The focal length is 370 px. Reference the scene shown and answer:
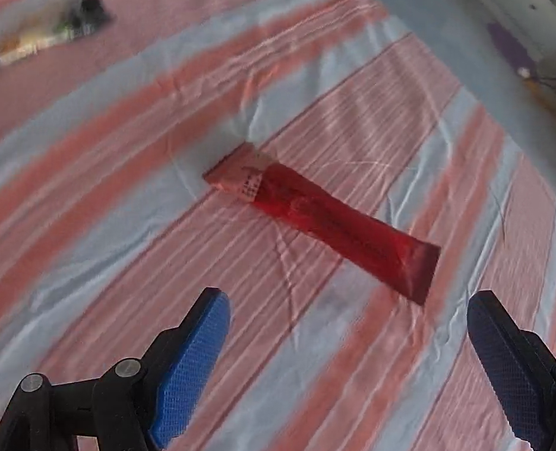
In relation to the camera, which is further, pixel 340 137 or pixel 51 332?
pixel 340 137

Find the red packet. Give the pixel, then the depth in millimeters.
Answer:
(326, 221), 200 millimeters

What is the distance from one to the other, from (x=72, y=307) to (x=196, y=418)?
0.258 ft

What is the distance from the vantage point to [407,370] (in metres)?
0.20

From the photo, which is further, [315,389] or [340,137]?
[340,137]

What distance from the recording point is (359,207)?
0.781 feet

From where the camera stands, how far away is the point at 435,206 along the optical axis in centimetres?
26.6

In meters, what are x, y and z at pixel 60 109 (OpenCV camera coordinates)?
(-0.134, -0.064, 0.185)

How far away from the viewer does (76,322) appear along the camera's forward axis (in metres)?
0.15

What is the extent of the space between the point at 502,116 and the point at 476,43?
559mm

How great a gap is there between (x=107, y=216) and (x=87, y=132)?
54mm

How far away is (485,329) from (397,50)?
0.33 meters

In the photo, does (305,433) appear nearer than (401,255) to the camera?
Yes

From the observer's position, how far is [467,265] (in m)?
0.26

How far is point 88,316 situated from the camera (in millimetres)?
157

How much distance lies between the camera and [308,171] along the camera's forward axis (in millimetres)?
233

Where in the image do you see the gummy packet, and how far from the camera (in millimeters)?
(53,32), 197 millimeters

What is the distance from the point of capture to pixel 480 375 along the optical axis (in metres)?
0.22

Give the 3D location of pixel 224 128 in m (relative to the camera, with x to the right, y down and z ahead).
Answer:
(-0.034, -0.060, 0.223)
